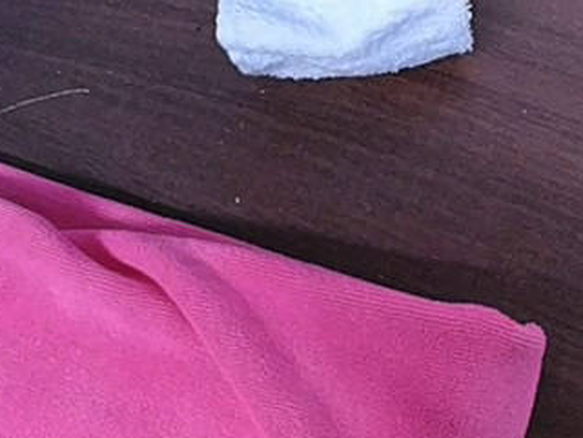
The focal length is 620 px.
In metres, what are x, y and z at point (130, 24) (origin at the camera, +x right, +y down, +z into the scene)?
(-0.070, -0.086, 0.258)

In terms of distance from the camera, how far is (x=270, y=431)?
167 millimetres

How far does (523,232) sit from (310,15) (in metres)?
0.101

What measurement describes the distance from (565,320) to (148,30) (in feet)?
0.657

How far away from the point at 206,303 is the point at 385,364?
0.183 feet

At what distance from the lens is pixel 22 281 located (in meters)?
0.203

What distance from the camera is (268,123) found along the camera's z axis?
8.91 inches

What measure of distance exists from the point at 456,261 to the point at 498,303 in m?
0.019

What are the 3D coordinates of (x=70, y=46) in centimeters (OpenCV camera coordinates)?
(-10.0, -7.9, 26.2)

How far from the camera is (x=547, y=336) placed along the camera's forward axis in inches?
7.14

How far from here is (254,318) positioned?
18.2 centimetres

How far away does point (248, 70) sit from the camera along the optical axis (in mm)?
216

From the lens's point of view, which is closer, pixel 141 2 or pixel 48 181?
pixel 48 181

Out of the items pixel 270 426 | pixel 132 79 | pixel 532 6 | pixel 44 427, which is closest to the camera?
pixel 270 426

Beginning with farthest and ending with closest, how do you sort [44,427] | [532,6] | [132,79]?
[132,79] > [532,6] > [44,427]

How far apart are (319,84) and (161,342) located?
0.358 feet

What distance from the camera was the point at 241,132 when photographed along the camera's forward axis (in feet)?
0.747

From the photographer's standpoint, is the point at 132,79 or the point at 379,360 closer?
the point at 379,360

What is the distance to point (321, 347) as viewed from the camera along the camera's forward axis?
0.576ft

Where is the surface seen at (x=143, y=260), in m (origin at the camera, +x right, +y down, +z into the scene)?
(-0.048, 0.013, 0.194)

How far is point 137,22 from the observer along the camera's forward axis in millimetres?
257

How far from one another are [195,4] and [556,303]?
18.6cm

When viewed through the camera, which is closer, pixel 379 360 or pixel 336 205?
pixel 379 360
